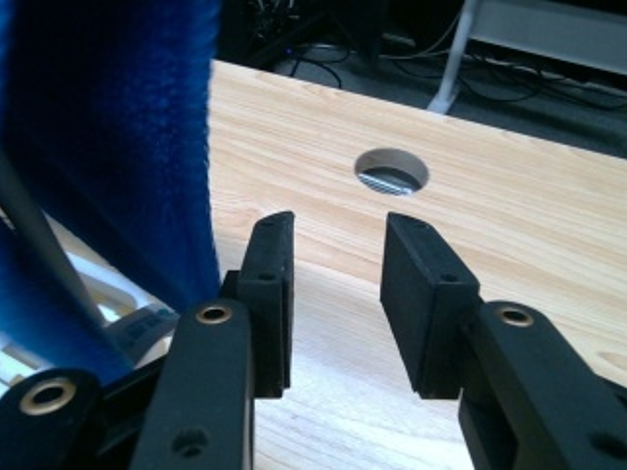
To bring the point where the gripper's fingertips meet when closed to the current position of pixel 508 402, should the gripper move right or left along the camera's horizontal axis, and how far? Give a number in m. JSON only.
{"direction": "right", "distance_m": 0.020}

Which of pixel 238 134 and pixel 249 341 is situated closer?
pixel 249 341

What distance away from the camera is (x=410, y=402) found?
7.21 inches

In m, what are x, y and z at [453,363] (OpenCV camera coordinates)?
(0.026, 0.024, 0.080)

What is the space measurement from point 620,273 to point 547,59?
5.636ft

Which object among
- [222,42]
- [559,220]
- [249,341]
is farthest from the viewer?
[222,42]

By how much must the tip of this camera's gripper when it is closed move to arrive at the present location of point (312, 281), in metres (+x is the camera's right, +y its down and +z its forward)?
(-0.007, 0.018, 0.112)

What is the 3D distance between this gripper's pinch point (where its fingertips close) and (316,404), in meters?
0.095

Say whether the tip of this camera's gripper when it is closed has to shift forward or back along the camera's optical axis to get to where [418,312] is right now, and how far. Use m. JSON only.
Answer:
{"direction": "back", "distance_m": 0.031}

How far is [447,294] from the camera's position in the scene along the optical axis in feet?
0.246

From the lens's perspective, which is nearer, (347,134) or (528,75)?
(347,134)

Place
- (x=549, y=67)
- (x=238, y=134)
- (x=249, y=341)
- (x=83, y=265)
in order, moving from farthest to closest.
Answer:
(x=549, y=67)
(x=238, y=134)
(x=83, y=265)
(x=249, y=341)

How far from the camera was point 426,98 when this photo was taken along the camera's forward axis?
5.116 ft

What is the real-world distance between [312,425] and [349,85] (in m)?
1.579

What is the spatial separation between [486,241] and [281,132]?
0.531 ft

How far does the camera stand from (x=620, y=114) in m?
1.525

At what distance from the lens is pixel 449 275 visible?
7.8 cm

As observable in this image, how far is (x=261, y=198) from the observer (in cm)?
26.6

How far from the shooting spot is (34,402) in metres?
0.054

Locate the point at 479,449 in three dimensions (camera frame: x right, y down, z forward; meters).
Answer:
(0.026, 0.034, 0.067)

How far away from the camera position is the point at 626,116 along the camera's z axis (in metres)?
1.513

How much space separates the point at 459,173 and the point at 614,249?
3.90 inches

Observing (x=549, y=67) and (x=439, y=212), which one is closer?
(x=439, y=212)

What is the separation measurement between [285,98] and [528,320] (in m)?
0.309

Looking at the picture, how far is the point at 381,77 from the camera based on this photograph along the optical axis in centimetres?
165.5

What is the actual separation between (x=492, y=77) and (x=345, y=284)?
1.731 metres

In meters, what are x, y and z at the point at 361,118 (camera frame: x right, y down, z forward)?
(0.037, -0.090, 0.329)
